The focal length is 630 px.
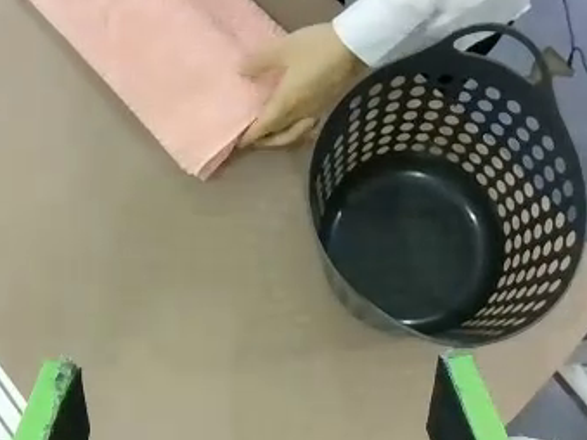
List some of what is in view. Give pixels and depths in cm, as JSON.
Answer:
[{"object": "towel", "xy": [144, 26], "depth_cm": 69.8}, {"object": "basket", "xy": [451, 203], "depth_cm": 69.7}]

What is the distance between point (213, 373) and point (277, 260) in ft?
0.455

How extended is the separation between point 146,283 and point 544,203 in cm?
42.0

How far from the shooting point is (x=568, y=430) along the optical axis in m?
1.509

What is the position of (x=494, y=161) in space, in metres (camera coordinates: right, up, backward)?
(0.206, 0.058, -0.619)

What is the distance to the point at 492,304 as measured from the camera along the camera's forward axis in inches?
24.35

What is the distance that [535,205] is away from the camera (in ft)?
1.903

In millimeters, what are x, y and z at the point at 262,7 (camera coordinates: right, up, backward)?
(-36, 268, -762)

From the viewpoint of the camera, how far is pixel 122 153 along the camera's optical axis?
0.706m

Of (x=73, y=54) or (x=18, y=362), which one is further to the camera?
(x=73, y=54)

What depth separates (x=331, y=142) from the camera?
55.4cm

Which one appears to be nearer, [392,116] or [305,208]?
[392,116]

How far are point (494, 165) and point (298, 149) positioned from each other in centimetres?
22.1

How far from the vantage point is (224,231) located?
26.91 inches

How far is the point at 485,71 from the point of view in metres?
0.520

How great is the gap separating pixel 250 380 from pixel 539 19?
1629 millimetres

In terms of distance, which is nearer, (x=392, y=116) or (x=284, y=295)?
(x=392, y=116)

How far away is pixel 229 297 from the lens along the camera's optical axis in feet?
2.178
